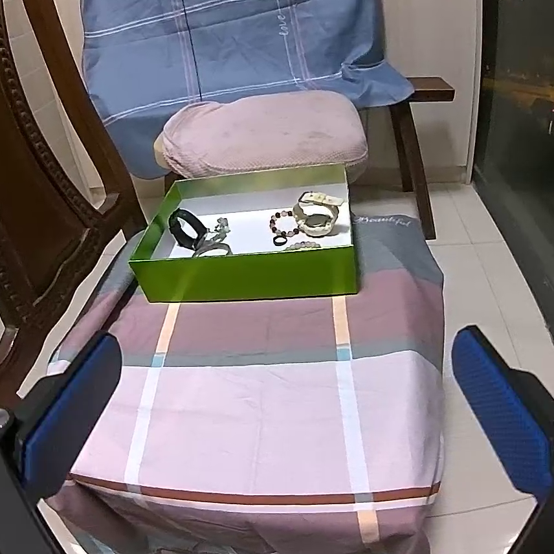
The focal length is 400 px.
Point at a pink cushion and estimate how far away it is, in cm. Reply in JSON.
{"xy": [300, 127], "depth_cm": 73.5}
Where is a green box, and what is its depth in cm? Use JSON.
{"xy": [279, 273], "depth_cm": 45.5}
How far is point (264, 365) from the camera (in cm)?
40.1
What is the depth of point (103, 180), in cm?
56.2
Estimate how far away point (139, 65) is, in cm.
112.0
